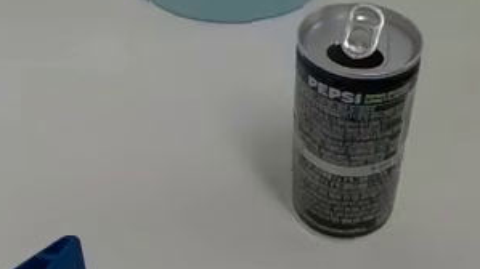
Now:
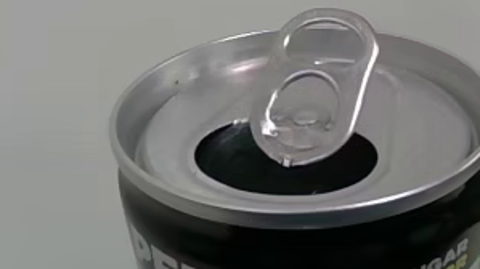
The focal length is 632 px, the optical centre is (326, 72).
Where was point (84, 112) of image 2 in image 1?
out of view
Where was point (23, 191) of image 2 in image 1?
out of view
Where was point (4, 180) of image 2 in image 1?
out of view
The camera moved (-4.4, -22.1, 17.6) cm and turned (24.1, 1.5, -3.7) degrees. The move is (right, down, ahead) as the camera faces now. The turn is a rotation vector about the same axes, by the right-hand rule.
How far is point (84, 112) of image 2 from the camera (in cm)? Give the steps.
Same point in image 1: out of view, so can't triangulate
Estimated depth ≈ 33.5 cm
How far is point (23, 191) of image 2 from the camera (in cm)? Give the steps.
Same point in image 1: out of view, so can't triangulate
Estimated depth ≈ 32.9 cm
